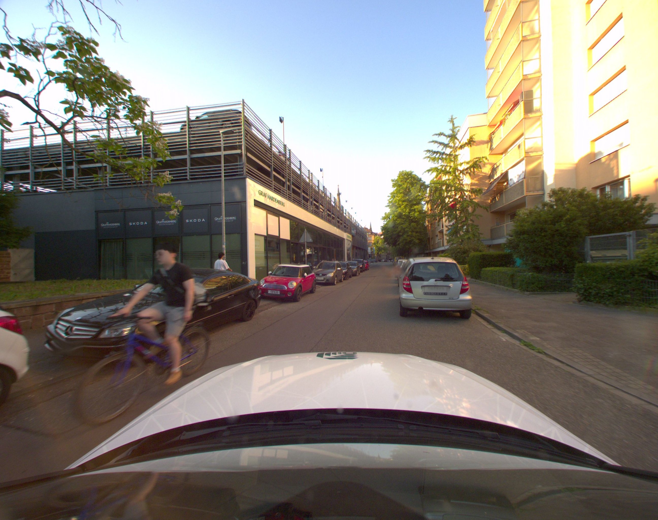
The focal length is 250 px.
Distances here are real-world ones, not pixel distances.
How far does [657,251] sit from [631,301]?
1.31 metres

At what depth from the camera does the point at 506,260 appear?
44.1 ft

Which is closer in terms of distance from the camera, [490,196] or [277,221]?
[277,221]

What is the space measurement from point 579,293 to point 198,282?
32.3 ft

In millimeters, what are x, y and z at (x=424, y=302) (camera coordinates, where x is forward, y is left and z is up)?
(6145, -2268, -1081)

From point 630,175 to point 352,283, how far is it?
15.3 meters

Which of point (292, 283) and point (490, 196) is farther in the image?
point (490, 196)

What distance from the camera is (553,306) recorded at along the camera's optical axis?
275 inches

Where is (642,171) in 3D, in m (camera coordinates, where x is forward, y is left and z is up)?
(11.75, -14.76, 4.08)

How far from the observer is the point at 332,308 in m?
8.00

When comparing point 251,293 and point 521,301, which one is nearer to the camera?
point 251,293

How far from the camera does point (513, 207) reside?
858 inches

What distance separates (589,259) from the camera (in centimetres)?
855

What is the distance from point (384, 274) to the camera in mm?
26143

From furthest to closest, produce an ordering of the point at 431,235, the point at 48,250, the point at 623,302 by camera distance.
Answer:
the point at 431,235 → the point at 48,250 → the point at 623,302

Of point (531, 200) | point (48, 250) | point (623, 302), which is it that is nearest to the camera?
point (623, 302)

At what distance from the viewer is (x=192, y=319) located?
3404 millimetres

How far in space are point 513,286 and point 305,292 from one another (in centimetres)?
881

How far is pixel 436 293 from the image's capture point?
240 inches

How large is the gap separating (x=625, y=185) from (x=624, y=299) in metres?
11.5

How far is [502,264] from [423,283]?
10041mm

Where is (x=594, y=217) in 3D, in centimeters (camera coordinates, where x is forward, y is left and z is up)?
(927, -982, 151)

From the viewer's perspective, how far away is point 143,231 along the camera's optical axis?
13.5 metres
